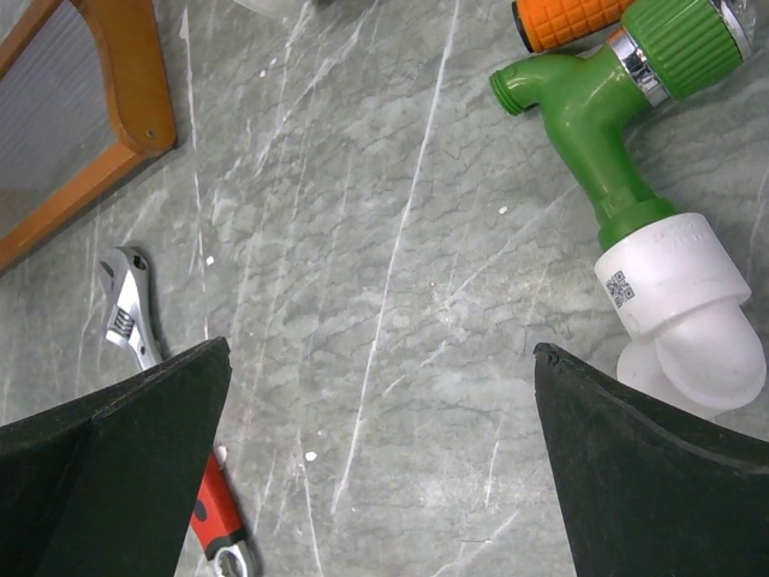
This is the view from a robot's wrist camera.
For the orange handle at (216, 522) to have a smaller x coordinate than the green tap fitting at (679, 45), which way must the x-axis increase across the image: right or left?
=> Right
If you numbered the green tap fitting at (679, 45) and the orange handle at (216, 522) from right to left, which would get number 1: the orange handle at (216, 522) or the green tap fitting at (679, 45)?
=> The green tap fitting
